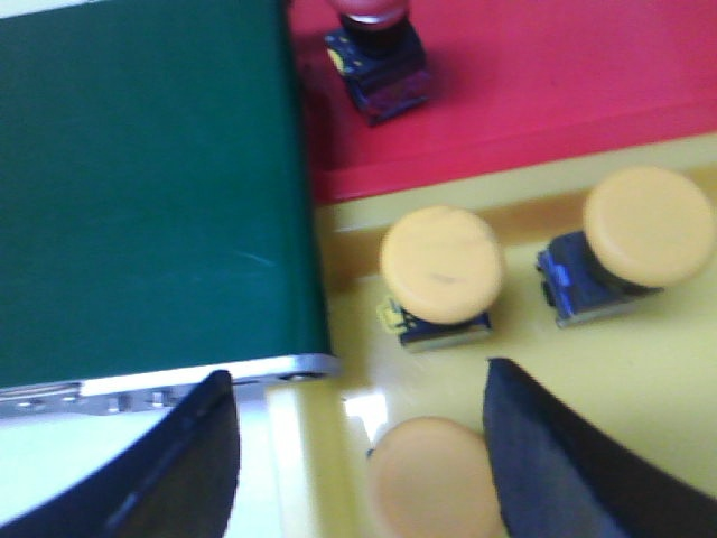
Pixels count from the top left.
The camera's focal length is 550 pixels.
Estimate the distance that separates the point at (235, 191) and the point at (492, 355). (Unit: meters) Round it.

~0.13 m.

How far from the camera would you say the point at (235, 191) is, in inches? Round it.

~8 in.

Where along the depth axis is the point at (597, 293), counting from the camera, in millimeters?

~201 mm.

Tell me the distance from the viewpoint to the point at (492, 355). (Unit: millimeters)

~235 mm.

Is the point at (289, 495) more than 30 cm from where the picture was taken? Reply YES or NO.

NO.

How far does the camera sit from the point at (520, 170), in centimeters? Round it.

~23 cm.

